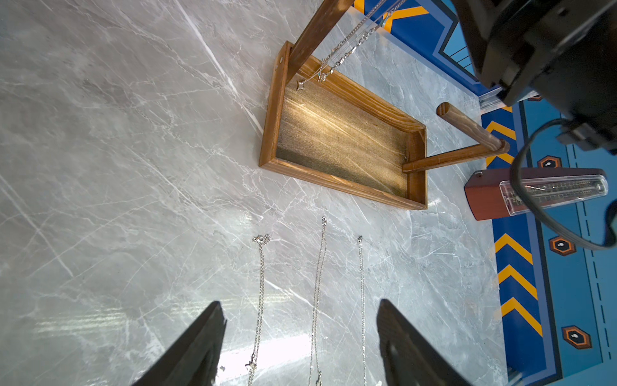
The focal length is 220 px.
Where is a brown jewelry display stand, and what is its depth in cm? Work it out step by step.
Position in the image: (341, 141)
Edges: (277, 56), (426, 194)
Size in the image = √((426 − 277)² + (194 − 56)²) = 203 px
Real size ≈ 32.2 cm
Distance from the camera = focal length × real size ÷ size in the image = 220 × 32.2 ÷ 203 = 34.9 cm
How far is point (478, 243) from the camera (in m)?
0.54
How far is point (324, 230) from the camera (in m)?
0.31
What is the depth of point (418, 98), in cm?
47.9
